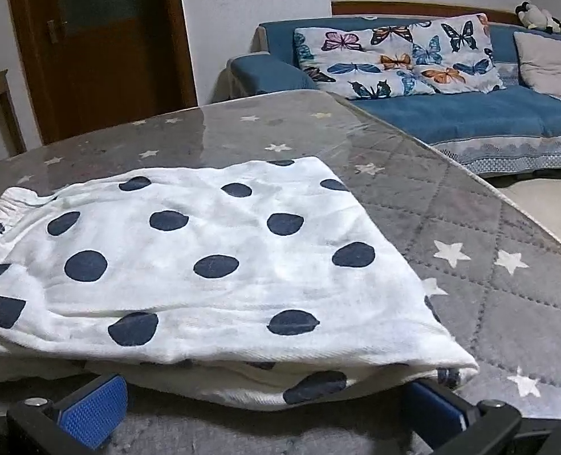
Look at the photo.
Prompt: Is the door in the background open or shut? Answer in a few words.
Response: It looks shut.

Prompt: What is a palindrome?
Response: A palindrome is a word or phrase that reads the same forwards and backwards, such as "level".

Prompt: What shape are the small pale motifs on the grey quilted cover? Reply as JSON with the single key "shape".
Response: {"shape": "star"}

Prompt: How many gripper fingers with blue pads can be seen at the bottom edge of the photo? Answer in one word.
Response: Two

Prompt: Does the wooden door near x=98, y=11 appear closer to the camera than the spot at x=3, y=382 in this picture?
Response: Nope.

